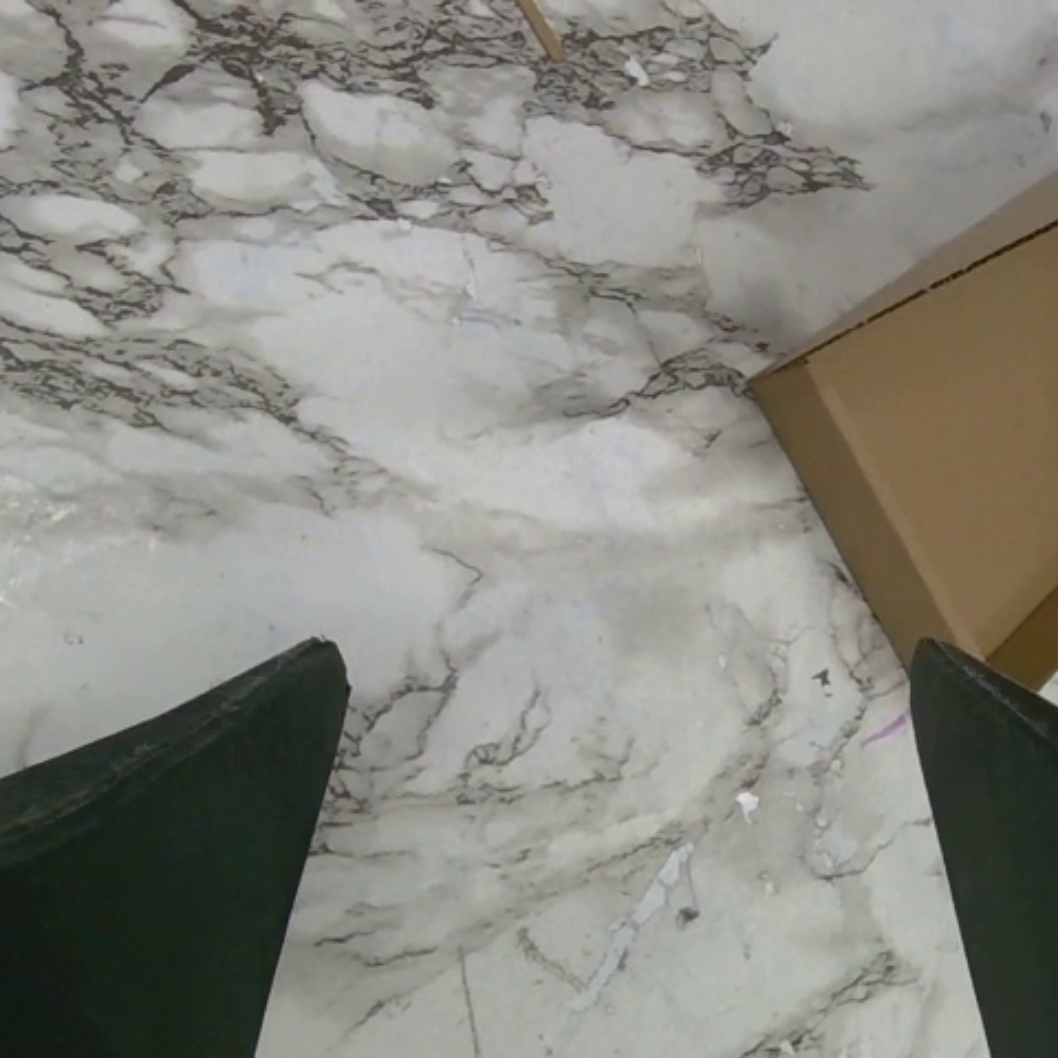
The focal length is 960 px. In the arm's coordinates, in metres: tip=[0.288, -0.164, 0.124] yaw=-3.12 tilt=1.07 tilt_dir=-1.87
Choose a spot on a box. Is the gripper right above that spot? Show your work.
Box: pixel (1021, 413)
Going straight down, the gripper lands at: (426, 658)
Offset right in the picture ≈ 0.218 m
Offset up in the picture ≈ 0.088 m
Picture right, in the arm's axes = (cos(yaw), sin(yaw)) = (cos(-3.12), sin(-3.12)) = (-1.000, -0.022)
Picture up, in the arm's axes = (-sin(yaw), cos(yaw)) = (0.022, -1.000)
Move = offset right × picture right + offset up × picture up = 0.218 × (-1.000, -0.022) + 0.088 × (0.022, -1.000) = (-0.216, -0.093) m
New position = tip + move = (0.288, -0.164) + (-0.216, -0.093) = (0.072, -0.257) m
Length of the move = √((-0.216)² + (-0.093)²) = 0.235 m
Lined up (within 0.02 m)? 0.235 ≥ 0.02, so no
